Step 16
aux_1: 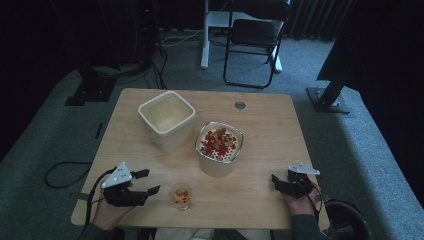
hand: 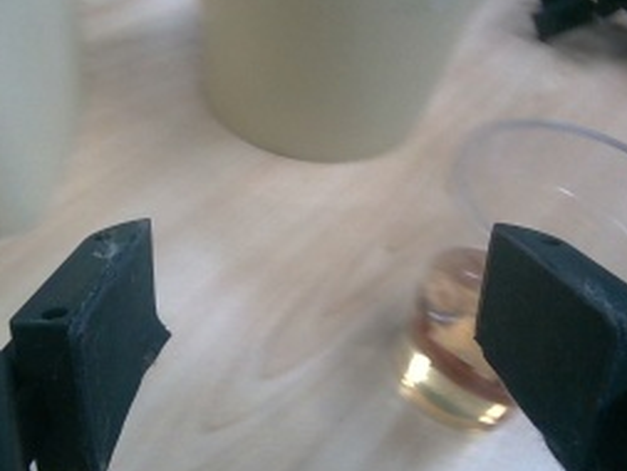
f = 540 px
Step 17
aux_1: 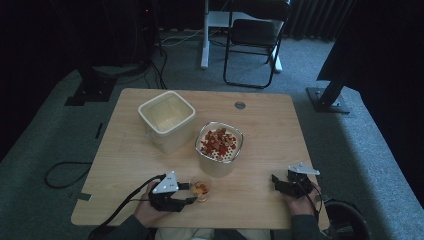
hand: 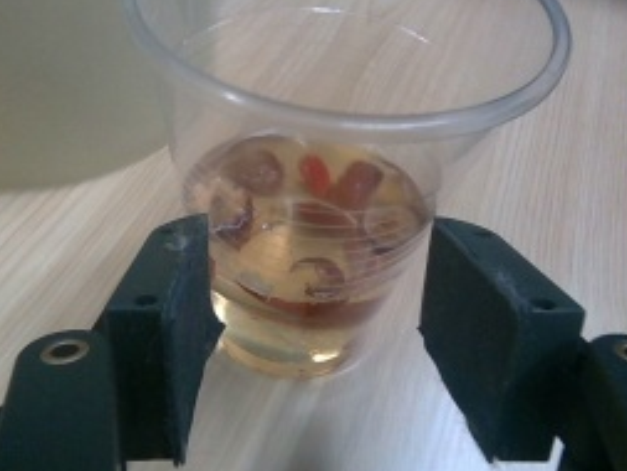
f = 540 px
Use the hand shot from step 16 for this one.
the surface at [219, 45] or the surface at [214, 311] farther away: The surface at [219, 45].
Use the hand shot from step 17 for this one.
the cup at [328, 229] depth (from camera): 8.7 cm.
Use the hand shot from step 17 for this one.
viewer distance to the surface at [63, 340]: 6.8 cm.
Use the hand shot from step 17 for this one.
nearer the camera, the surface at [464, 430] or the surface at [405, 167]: The surface at [405, 167].
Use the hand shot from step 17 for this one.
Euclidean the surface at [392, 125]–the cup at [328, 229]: 2.2 cm.
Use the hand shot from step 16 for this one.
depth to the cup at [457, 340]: 19.5 cm.
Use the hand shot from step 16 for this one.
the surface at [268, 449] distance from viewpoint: 18.2 cm.
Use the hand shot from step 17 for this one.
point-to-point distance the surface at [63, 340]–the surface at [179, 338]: 1.6 cm.
